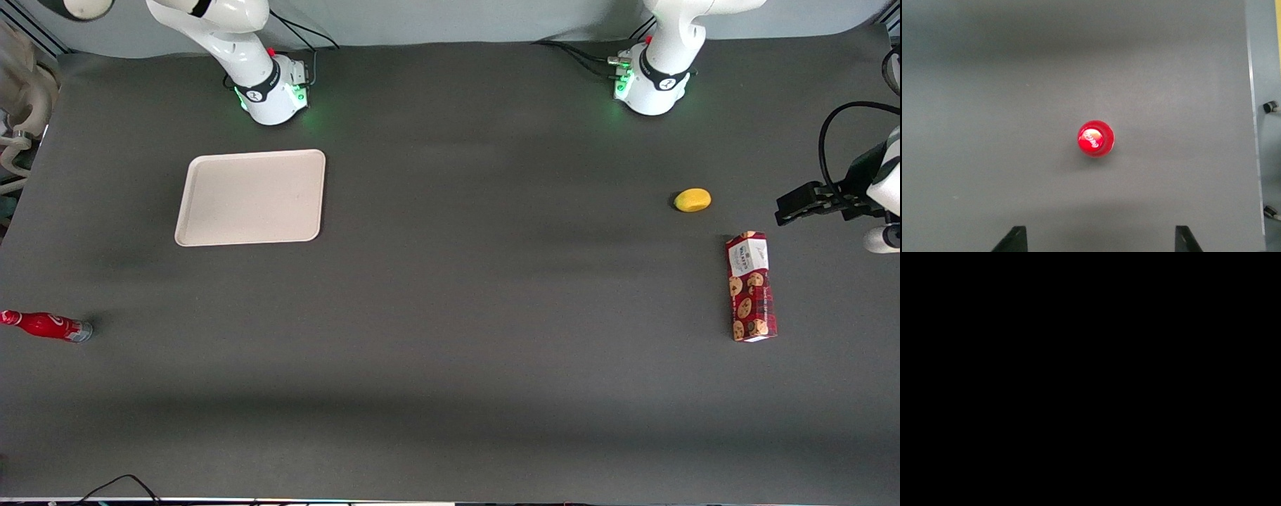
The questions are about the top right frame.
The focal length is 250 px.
> How far above or below the gripper's pointing line does the small upright red coke bottle at (x=1096, y=139) sit in the in-hand camera? No need to be exact.
Up: 4 cm
> quick check: the small upright red coke bottle at (x=1096, y=139) left or right of the tool tip
Left
